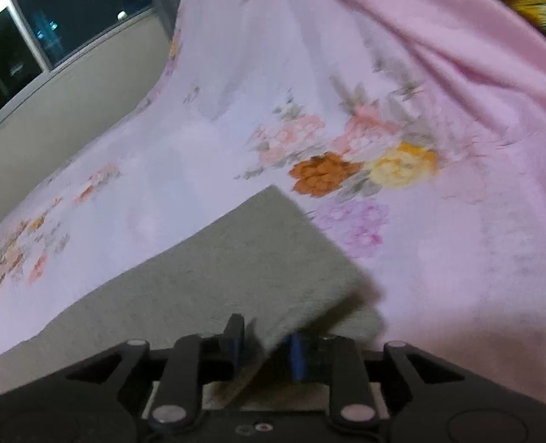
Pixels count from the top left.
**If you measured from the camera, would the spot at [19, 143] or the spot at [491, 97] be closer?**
The spot at [491, 97]

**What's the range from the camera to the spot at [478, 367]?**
11.8 cm

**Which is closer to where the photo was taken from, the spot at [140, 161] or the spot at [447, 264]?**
The spot at [447, 264]

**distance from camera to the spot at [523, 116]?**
19.3 cm

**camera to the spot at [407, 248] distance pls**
18.7 cm

